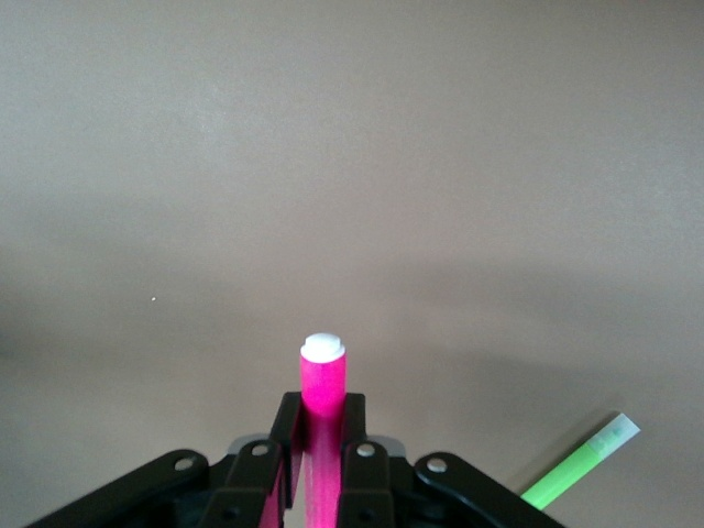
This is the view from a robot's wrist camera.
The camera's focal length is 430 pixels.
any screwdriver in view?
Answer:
No, there's no screwdriver in view.
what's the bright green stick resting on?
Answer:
It's lying on the plain greyish-beige surface.
Camera distance of the magenta pen near <323, 385>?
Answer:
14.0 centimeters
Distance of the green pen near <578, 464> from the lens?
Answer:
31.1 centimeters
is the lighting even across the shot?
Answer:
No, it's a bit dim and uneven, with soft shadows on the surface.
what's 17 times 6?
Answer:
102
